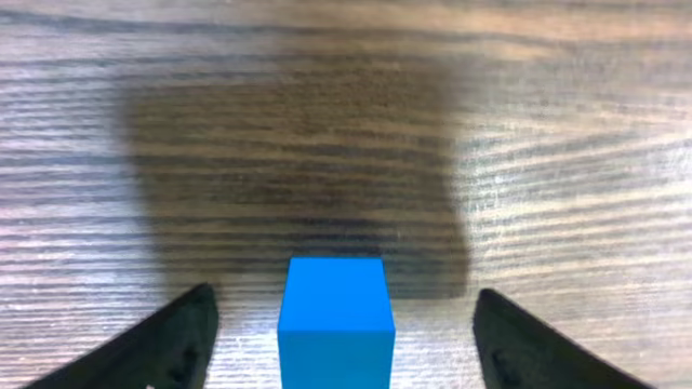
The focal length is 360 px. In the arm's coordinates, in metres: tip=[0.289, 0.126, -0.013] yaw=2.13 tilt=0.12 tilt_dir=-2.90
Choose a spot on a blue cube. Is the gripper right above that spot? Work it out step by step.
Blue cube: at (336, 294)
Where the gripper would land: (345, 306)
Offset right in the image: about -0.003 m
Offset up in the image: about 0.011 m
Image right, in the arm's axes = (cos(yaw), sin(yaw)) = (cos(2.13), sin(2.13)) = (-0.531, 0.848)
Image up, in the arm's axes = (-sin(yaw), cos(yaw)) = (-0.848, -0.531)
Move = offset right * image right + offset up * image up = -0.003 * (-0.531, 0.848) + 0.011 * (-0.848, -0.531) = (-0.008, -0.008) m
Goal = tip + move = (0.289, 0.126) + (-0.008, -0.008) = (0.281, 0.118) m
Length of the move = sqrt((-0.008)^2 + (-0.008)^2) = 0.011 m
Lined up (within 0.02 m)? 0.011 < 0.02, so yes
